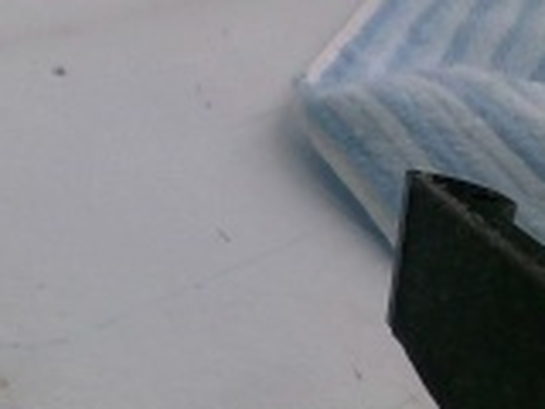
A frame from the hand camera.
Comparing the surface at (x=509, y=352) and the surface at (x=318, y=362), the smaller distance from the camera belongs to the surface at (x=509, y=352).
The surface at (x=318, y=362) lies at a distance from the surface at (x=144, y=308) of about 4.7 cm.
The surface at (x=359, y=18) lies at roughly 34.0 cm from the camera.
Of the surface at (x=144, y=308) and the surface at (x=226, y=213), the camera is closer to the surface at (x=144, y=308).
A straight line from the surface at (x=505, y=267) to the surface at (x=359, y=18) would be 27.0 cm long.
